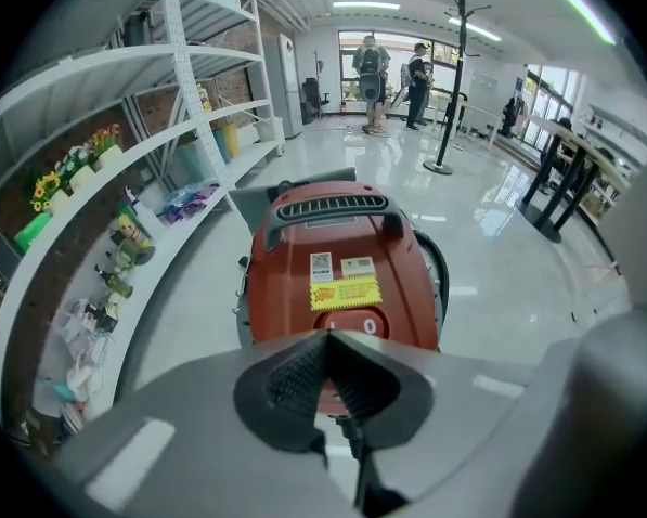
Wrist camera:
(1) What's the depth of the yellow label at column 347, row 294 in this frame?
a. 7.8 cm
b. 40.3 cm
c. 13.5 cm
d. 23.4 cm
Solution: c
(2) Who's closer to the camera, the round red power switch at column 352, row 326 or pixel column 469, row 295?
a. the round red power switch at column 352, row 326
b. pixel column 469, row 295
Solution: a
(3) What's the distance from my viewpoint to pixel column 322, row 262?
a. 29.8 cm
b. 14.7 cm
Solution: b
(4) Who is nearer to the camera, pixel column 343, row 111 or pixel column 395, row 131?
a. pixel column 395, row 131
b. pixel column 343, row 111
Solution: a
(5) How far is pixel column 378, row 261 from me, looking through this camera?
a. 14.3 cm
b. 6.6 cm
c. 9.7 cm
d. 21.1 cm
Solution: a
(6) Is pixel column 292, row 151 further away from the camera than pixel column 320, row 289?
a. No
b. Yes
Solution: b
